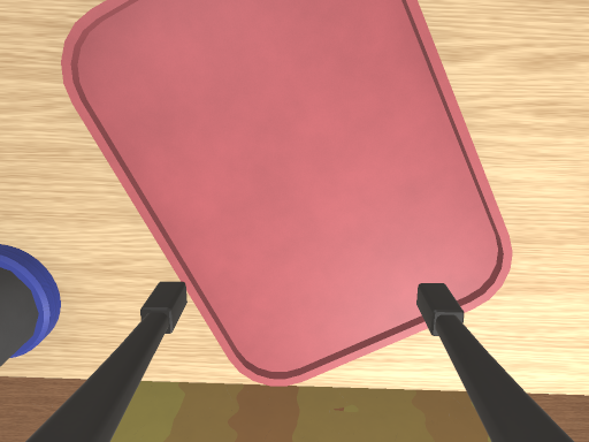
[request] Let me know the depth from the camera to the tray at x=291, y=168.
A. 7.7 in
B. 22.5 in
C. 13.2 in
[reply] C. 13.2 in
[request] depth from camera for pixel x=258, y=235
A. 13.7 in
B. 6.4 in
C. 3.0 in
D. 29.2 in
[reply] A. 13.7 in
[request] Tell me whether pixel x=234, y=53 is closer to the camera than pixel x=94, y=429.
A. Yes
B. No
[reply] B. No
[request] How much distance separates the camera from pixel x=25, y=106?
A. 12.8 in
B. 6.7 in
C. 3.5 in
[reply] A. 12.8 in
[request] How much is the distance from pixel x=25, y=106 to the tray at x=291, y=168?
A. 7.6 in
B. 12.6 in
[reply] A. 7.6 in
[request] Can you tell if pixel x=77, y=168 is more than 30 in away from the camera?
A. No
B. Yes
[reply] A. No
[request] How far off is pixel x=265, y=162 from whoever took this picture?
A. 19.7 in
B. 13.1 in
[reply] B. 13.1 in
